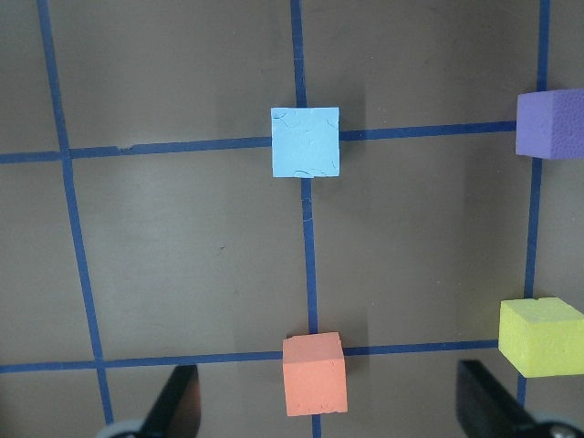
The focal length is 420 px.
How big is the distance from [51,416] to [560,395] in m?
0.599

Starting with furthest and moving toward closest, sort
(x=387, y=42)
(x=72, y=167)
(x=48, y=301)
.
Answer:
(x=48, y=301) > (x=72, y=167) > (x=387, y=42)

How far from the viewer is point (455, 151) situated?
0.433 m

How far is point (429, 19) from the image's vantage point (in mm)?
406

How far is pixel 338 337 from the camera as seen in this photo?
1.517 feet

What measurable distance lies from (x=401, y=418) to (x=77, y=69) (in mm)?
518

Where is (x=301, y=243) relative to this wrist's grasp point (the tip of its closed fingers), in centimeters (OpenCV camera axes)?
(-0.4, -3.2, 29.4)

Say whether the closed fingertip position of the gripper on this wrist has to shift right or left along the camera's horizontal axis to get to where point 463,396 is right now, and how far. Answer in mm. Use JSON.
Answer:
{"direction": "right", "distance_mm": 44}

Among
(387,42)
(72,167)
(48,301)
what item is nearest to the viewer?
(387,42)

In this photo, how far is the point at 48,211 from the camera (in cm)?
44.8

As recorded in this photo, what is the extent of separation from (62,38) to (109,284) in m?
0.254

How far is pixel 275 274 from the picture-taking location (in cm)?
46.2

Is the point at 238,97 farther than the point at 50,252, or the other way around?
the point at 50,252

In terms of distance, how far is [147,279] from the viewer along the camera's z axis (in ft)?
1.521

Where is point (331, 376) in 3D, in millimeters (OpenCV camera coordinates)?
(37, 156, 421)

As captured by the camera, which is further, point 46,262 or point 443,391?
point 443,391

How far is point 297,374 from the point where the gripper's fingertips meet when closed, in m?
0.278

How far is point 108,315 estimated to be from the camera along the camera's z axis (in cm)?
47.3

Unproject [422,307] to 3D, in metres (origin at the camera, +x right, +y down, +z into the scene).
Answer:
(0.141, 0.098, 0.469)

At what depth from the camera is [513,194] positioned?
441mm

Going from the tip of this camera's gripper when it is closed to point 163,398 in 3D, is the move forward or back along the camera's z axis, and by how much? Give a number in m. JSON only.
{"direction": "back", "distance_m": 0.038}

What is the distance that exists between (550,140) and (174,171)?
1.163 ft

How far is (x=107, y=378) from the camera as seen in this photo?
1.606 ft

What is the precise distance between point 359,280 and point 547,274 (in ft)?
0.672

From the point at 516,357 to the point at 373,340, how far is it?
0.479 feet

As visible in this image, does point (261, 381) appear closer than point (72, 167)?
No

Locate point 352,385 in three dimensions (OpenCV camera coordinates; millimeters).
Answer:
(68, 192, 489)
